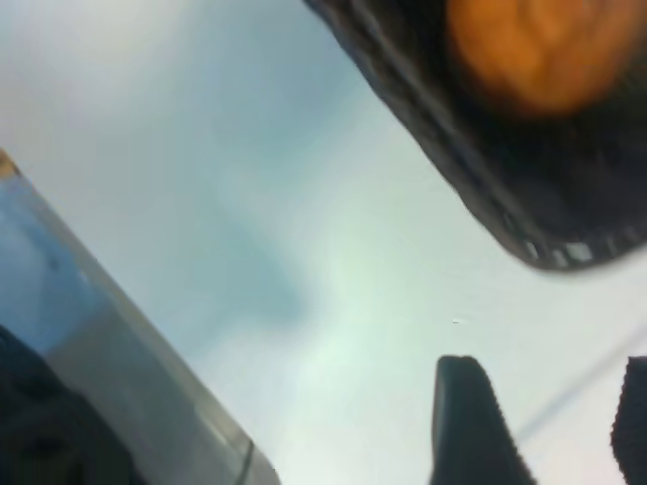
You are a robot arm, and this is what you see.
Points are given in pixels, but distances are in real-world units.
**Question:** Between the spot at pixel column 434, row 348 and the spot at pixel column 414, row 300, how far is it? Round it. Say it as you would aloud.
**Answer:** three centimetres

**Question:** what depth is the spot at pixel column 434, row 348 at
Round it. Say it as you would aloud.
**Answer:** thirty centimetres

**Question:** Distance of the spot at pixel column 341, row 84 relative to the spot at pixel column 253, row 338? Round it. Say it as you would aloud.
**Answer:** sixteen centimetres

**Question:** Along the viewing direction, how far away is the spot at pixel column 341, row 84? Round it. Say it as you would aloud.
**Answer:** twenty-nine centimetres

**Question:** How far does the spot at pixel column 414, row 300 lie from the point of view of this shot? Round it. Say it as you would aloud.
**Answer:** thirty centimetres

